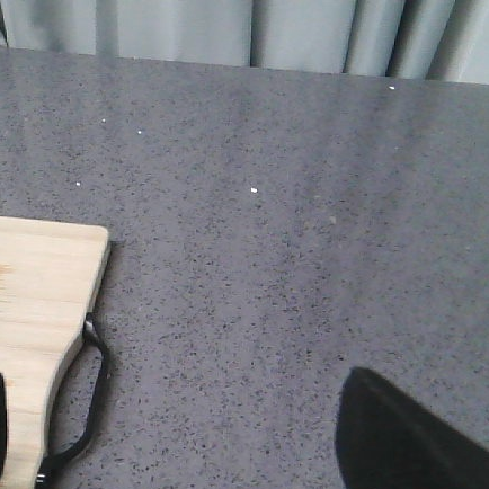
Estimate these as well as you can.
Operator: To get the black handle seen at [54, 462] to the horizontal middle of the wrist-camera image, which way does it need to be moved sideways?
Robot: Right.
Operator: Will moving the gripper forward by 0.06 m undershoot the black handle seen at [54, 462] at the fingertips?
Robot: Yep.
